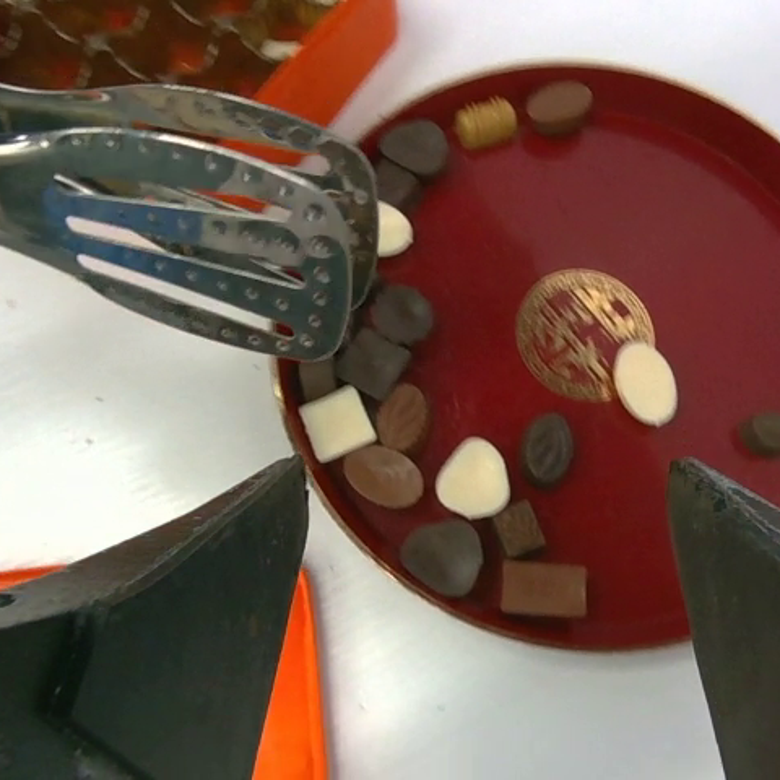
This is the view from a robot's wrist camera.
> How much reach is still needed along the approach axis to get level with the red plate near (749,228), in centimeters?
23.1 centimeters
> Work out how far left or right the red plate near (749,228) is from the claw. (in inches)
5.6 inches to the right
